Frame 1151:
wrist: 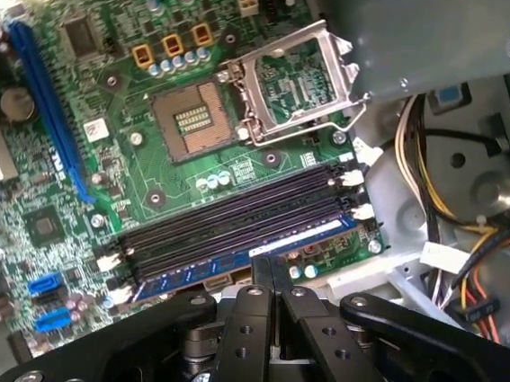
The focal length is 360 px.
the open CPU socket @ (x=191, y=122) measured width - 3.9cm
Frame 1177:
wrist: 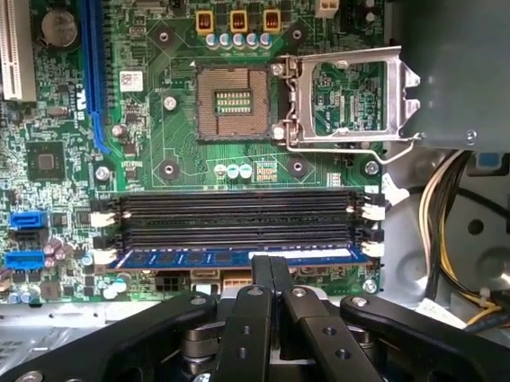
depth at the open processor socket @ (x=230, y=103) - 20.3cm
